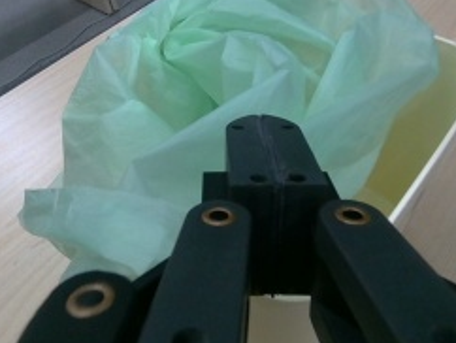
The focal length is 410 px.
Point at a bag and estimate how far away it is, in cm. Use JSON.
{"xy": [242, 55], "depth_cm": 18.4}
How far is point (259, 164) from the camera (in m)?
0.088
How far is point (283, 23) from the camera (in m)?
0.196
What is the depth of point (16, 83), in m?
1.573
